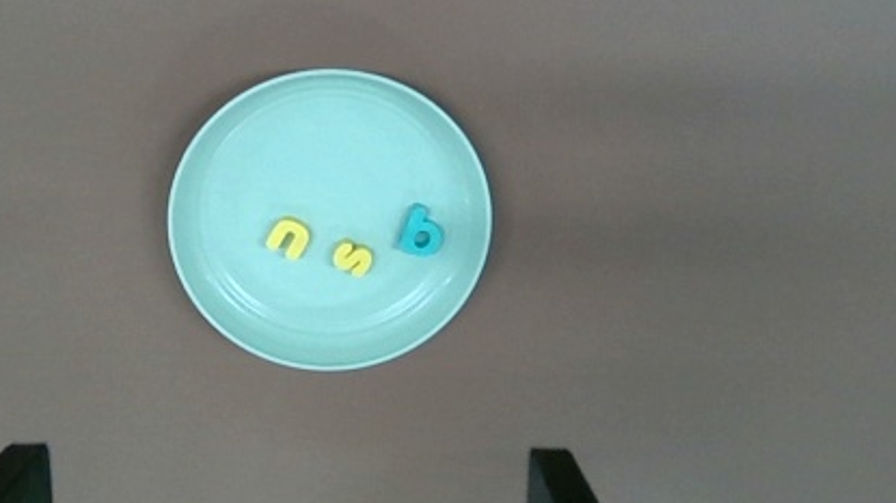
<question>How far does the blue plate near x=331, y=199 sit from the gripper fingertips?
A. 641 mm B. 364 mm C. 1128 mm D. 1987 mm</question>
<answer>B. 364 mm</answer>
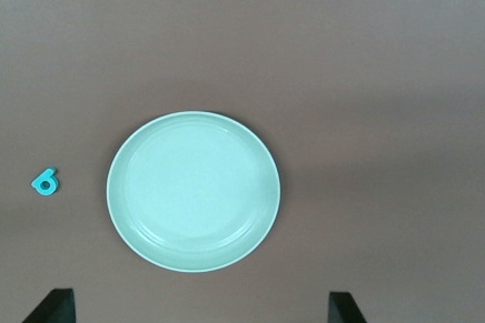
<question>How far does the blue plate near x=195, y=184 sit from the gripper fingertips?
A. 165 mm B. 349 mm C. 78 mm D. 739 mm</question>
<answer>B. 349 mm</answer>
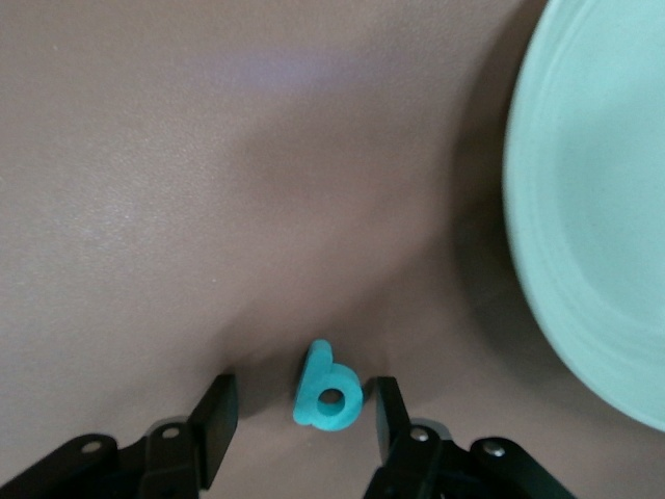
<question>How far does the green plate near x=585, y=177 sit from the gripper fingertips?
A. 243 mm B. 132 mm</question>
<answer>B. 132 mm</answer>
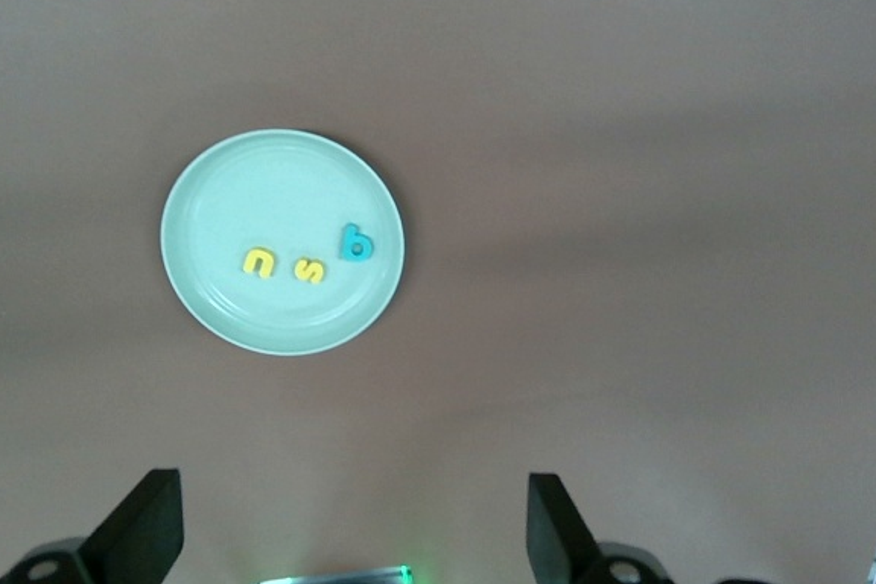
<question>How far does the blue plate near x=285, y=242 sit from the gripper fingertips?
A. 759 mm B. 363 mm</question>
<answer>B. 363 mm</answer>
